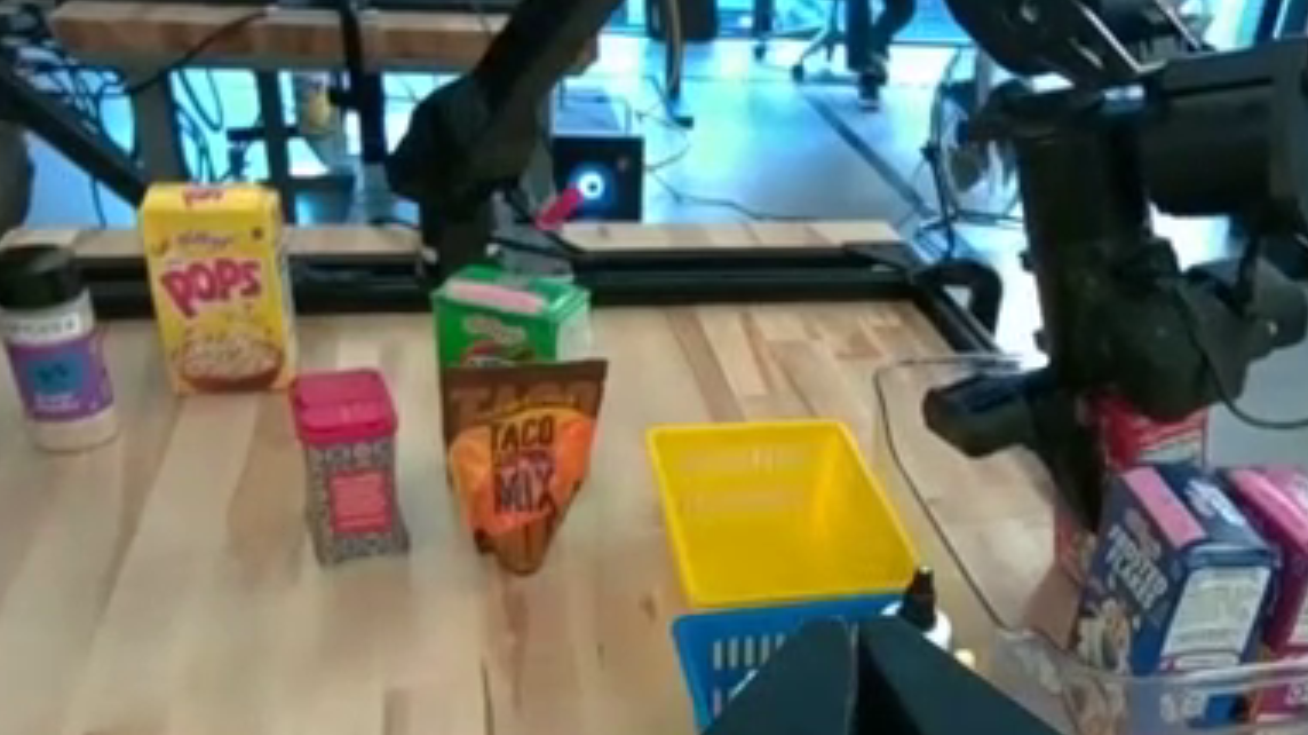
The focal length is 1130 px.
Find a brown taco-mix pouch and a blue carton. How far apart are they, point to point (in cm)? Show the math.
Brown taco-mix pouch: at (520, 410), depth ≈ 54.6 cm
Blue carton: at (1182, 561), depth ≈ 41.9 cm
Difference across the image ≈ 28.4 cm
Depth difference = 54.6 - 41.9 = 12.7 cm
Total distance = √(difference across the image² + depth difference²) = √(28.4² + 12.7²) = 31.1 cm
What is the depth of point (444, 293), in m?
0.581
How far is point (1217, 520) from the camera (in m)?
0.438
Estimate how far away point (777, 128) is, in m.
3.911
